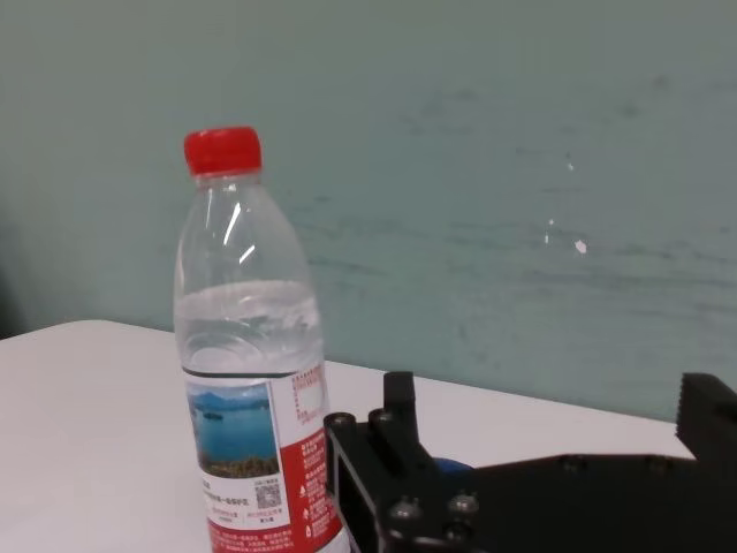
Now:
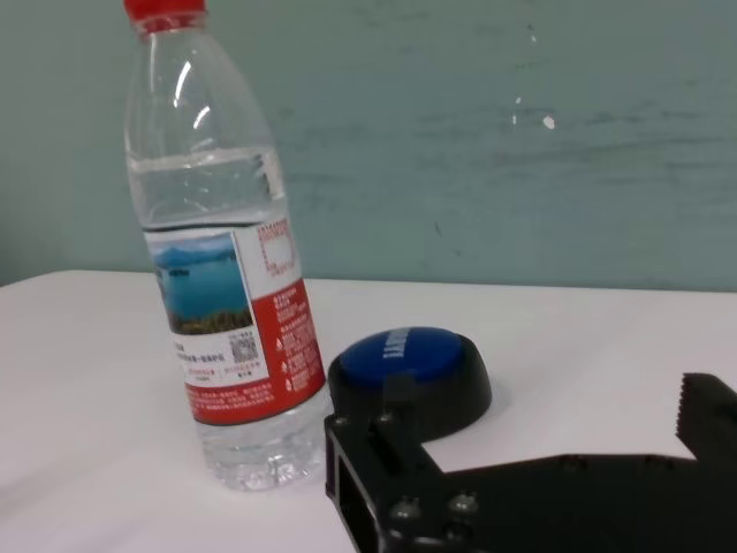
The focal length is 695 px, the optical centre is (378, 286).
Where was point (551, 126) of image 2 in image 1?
[582, 250]
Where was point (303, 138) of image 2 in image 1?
[337, 227]
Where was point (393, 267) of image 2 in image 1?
[414, 362]
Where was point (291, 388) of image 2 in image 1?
[311, 535]
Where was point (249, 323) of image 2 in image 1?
[275, 470]
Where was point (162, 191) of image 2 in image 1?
[205, 339]
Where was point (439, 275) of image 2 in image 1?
[460, 376]
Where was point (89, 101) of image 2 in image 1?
[132, 164]
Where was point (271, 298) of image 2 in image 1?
[299, 446]
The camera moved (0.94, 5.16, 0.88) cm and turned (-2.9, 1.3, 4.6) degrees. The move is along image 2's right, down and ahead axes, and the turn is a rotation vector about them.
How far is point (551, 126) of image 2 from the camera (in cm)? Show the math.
Same point in image 1: (582, 250)
Lens distortion: small
With the camera's turn undone = (582, 250) rotated by (2.9, -1.3, -4.6) degrees = (561, 199)
Parallax in y = 199 - 126 = 73 px
Pixels from centre = 199 - 286 = -87 px
Depth = (focal length * move down - pixels from centre * move ahead) / parallax = (695 * 5.16 - (-87) * 0.88) / 73 = (3586.2 - (-76.56)) / 73 = 3662.76 / 73 = 50.2 cm
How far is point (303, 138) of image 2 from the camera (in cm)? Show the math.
Same point in image 1: (337, 227)
Lens distortion: small
With the camera's turn undone = (337, 227) rotated by (2.9, -1.3, -4.6) degrees = (315, 195)
Parallax in y = 195 - 138 = 57 px
Pixels from centre = 195 - 286 = -91 px
Depth = (focal length * move down - pixels from centre * move ahead) / parallax = (695 * 5.16 - (-91) * 0.88) / 57 = (3586.2 - (-80.08)) / 57 = 3666.28 / 57 = 64.3 cm
